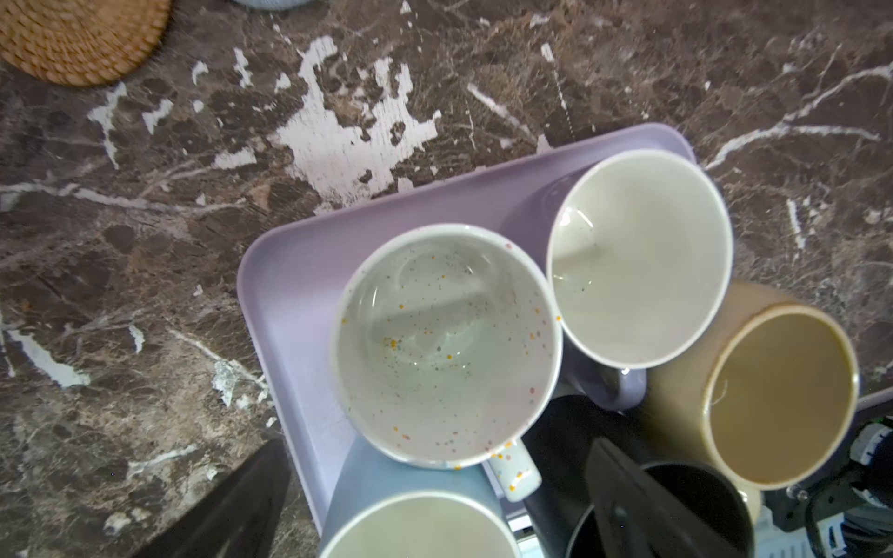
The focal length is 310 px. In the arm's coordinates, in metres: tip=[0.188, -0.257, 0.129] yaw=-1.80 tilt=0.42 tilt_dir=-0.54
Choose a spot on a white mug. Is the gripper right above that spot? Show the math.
White mug: pixel (448, 330)
Where the gripper would land: (409, 353)
Gap right in the picture ≈ 0.025 m
Gap up in the picture ≈ 0.013 m
Picture right, in the arm's axes = (cos(yaw), sin(yaw)) = (cos(-1.80), sin(-1.80)) = (-0.227, -0.974)
Picture up, in the arm's axes = (-sin(yaw), cos(yaw)) = (0.974, -0.227)
Move = gap right × picture right + gap up × picture up = 0.025 × (-0.227, -0.974) + 0.013 × (0.974, -0.227) = (0.007, -0.027) m
Target = tip + move = (0.188, -0.257) + (0.007, -0.027) = (0.195, -0.284) m
Distance to move = √(0.007² + (-0.027)²) = 0.028 m
Lined up (within 0.02 m)? 0.028 ≥ 0.02, so no
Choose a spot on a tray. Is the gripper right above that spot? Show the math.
Tray: pixel (299, 264)
Where the gripper would land: (409, 353)
Gap right in the picture ≈ -0.068 m
Gap up in the picture ≈ 0.053 m
Picture right, in the arm's axes = (cos(yaw), sin(yaw)) = (cos(-1.80), sin(-1.80)) = (-0.227, -0.974)
Picture up, in the arm's axes = (-sin(yaw), cos(yaw)) = (0.974, -0.227)
Move = gap right × picture right + gap up × picture up = -0.068 × (-0.227, -0.974) + 0.053 × (0.974, -0.227) = (0.067, 0.054) m
Target = tip + move = (0.188, -0.257) + (0.067, 0.054) = (0.255, -0.203) m
Distance to move = √(0.067² + 0.054²) = 0.086 m
Lined up (within 0.02 m)? 0.086 ≥ 0.02, so no
